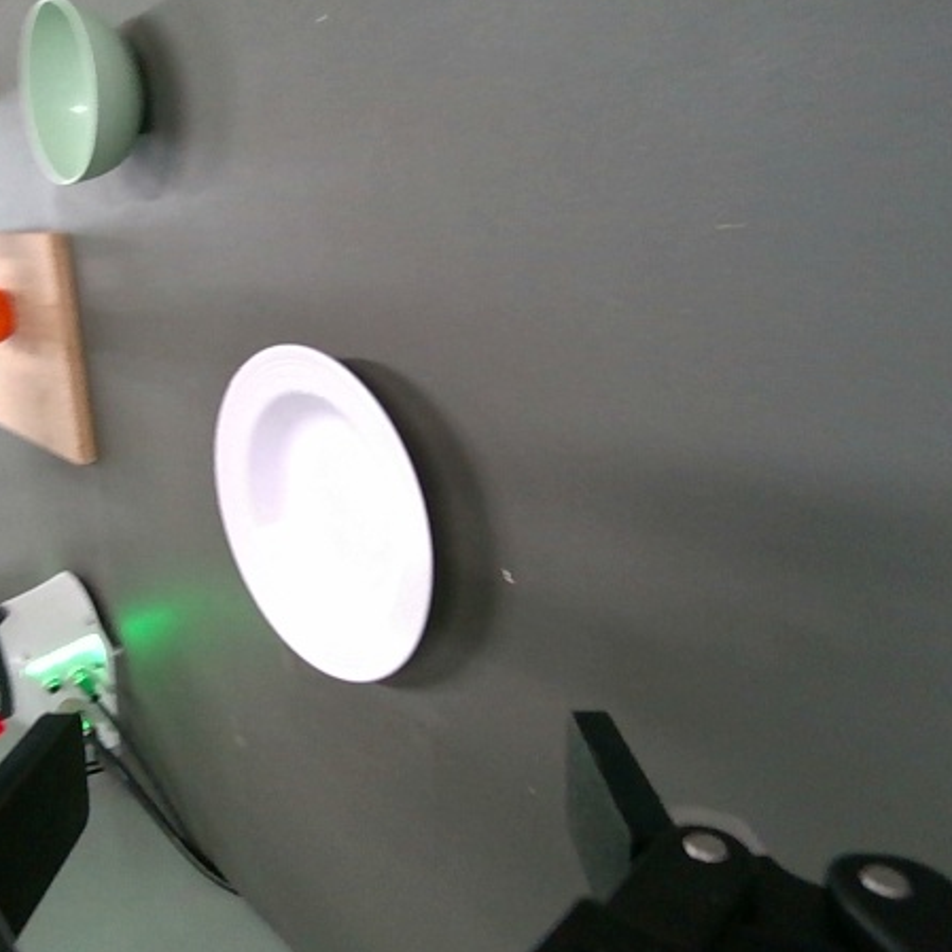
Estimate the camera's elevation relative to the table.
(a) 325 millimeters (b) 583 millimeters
a
